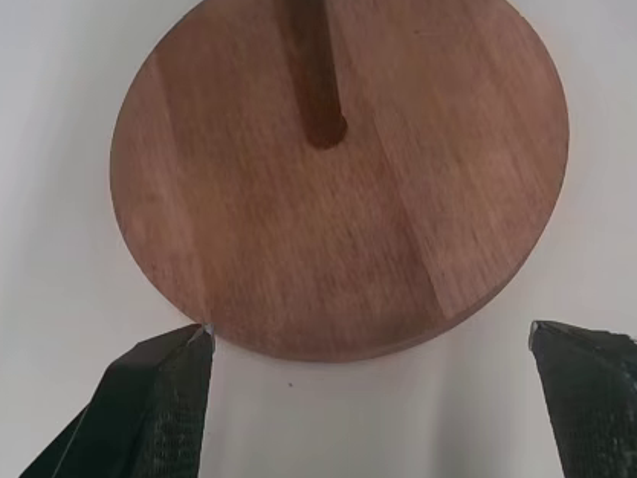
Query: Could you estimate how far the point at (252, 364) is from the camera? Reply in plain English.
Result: Approximately 6.9 inches.
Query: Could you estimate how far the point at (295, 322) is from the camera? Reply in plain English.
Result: Approximately 6.5 inches.
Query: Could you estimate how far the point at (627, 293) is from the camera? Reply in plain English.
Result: Approximately 6.4 inches.
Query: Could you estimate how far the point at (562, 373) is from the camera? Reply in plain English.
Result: Approximately 3.6 inches.
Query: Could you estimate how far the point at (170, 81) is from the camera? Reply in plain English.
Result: Approximately 8.1 inches.
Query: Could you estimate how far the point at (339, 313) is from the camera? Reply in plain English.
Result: Approximately 6.5 inches.
